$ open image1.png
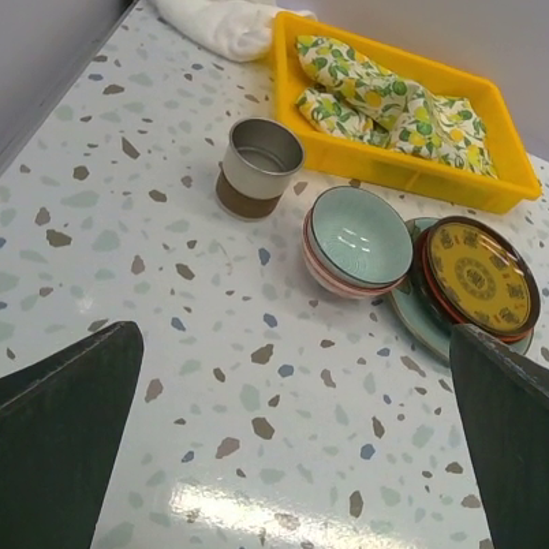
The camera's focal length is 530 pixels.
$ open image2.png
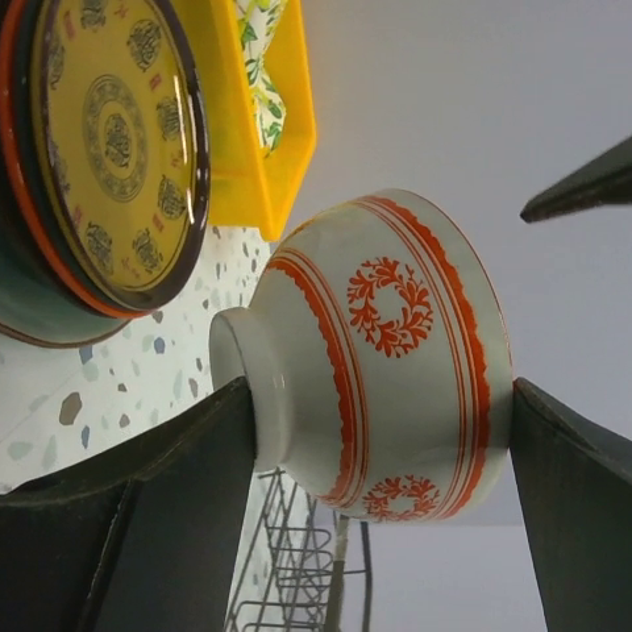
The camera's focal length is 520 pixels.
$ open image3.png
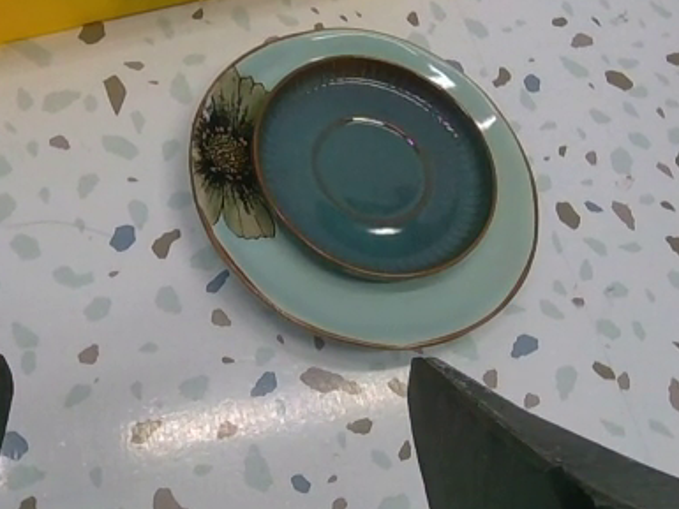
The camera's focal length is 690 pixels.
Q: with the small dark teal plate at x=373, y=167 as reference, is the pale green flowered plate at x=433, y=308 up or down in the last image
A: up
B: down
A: B: down
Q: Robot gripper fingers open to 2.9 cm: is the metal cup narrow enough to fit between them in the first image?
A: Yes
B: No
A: B: No
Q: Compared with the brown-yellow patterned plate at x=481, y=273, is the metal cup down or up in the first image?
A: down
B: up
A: B: up
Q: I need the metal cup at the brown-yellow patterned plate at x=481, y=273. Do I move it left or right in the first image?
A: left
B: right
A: B: right
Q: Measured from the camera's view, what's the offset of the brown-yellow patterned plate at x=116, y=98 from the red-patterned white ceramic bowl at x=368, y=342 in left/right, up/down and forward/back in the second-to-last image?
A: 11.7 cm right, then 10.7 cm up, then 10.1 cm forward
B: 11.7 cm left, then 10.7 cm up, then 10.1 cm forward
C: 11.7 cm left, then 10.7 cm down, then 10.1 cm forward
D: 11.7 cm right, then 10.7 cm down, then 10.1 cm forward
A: B: 11.7 cm left, then 10.7 cm up, then 10.1 cm forward
